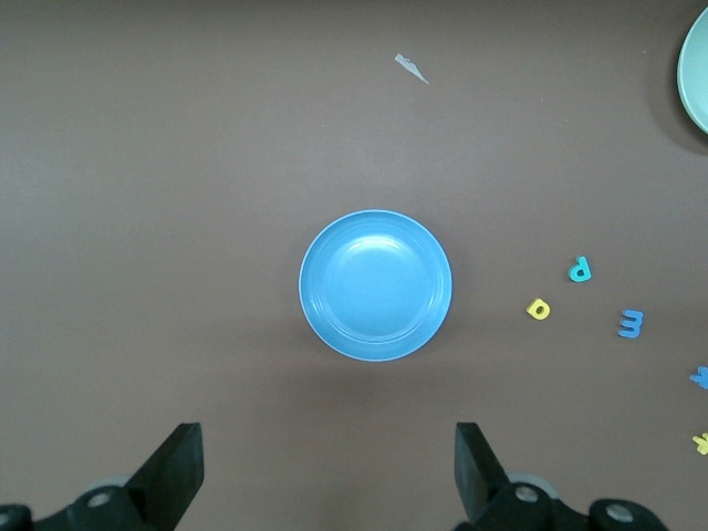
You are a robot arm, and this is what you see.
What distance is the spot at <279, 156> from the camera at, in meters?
about 0.569 m

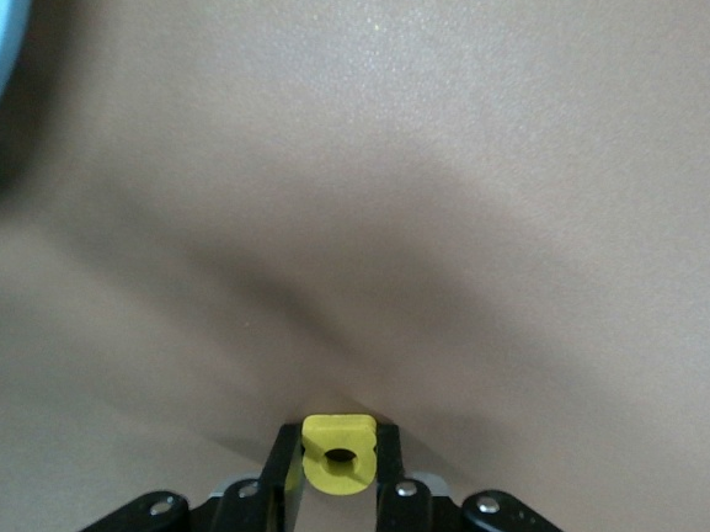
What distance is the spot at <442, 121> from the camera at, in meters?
about 0.132 m

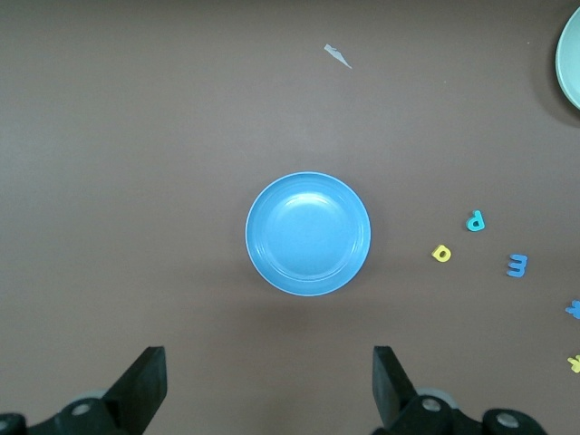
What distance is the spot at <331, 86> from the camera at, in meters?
about 0.557 m

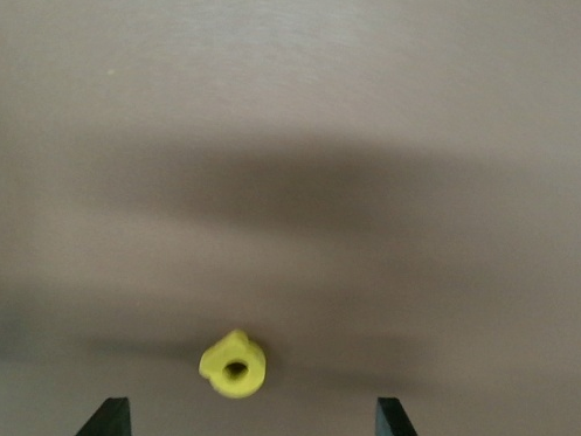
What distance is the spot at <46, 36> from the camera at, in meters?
about 0.163 m

